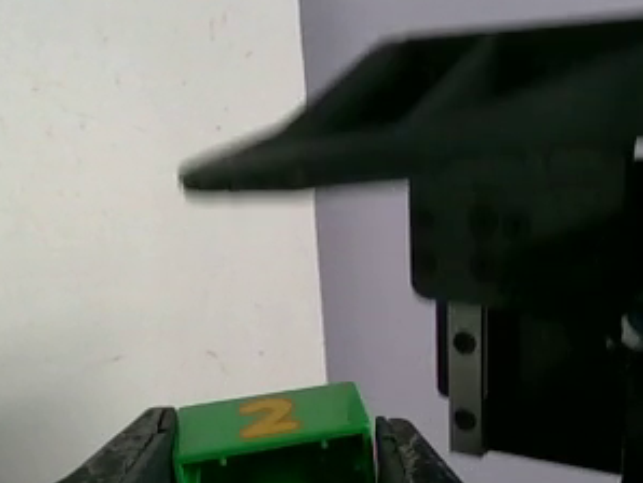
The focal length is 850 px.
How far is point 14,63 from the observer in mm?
412

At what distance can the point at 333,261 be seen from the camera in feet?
2.772

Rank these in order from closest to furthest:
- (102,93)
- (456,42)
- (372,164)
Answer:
(372,164) < (456,42) < (102,93)

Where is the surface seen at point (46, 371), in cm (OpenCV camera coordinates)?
(-13.6, 6.4, 41.1)

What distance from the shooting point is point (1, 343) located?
0.383m

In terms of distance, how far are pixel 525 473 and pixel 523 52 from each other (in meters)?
0.702

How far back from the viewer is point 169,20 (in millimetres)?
560

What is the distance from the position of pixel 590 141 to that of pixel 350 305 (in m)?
0.701

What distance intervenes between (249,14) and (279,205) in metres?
0.153

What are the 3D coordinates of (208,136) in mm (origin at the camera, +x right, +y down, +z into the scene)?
(-79, -72, 602)

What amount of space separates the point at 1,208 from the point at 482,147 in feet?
1.000

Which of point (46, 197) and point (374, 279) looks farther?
point (374, 279)

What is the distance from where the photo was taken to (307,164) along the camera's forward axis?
5.28 inches

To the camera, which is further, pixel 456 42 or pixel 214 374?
pixel 214 374

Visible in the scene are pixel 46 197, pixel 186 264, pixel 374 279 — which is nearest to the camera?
pixel 46 197

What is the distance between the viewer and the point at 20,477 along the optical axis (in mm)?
386

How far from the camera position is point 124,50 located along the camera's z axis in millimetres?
508

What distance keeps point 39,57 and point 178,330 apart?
190 millimetres

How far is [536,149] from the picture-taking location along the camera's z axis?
0.475 feet

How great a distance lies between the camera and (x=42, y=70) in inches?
16.99

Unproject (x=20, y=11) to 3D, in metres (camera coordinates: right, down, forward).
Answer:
(-0.145, -0.110, 0.419)

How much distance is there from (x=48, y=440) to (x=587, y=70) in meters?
0.341

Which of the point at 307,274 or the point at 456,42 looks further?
the point at 307,274
